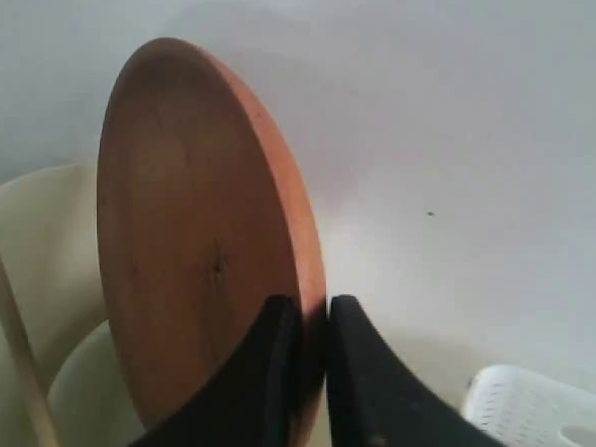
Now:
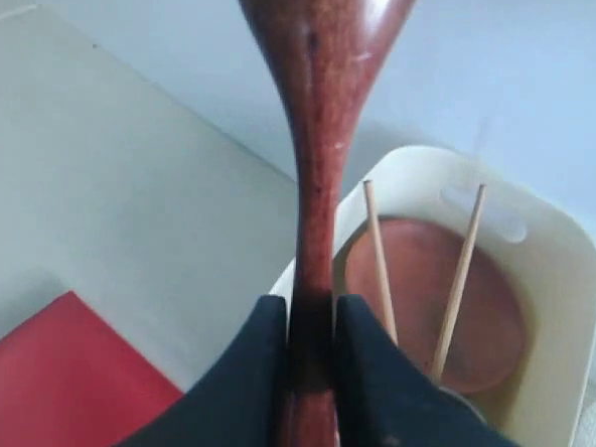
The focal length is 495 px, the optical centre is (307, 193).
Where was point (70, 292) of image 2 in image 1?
out of view
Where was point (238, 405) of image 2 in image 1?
on the gripper
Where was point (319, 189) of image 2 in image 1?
moved
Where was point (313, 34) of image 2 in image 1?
moved
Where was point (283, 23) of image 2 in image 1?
moved
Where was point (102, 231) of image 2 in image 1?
out of view
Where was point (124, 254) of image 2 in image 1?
out of view
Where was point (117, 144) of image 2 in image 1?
out of view
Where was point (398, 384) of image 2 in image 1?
on the gripper
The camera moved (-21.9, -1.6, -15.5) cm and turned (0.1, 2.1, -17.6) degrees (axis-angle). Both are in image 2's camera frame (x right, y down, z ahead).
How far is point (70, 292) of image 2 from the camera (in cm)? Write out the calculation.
In image 1: out of view, so can't triangulate
Depth by eye ~ 41.1 cm
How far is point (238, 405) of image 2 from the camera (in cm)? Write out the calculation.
In image 1: it moves with the camera, so can't triangulate
Depth by eye ~ 7.2 cm
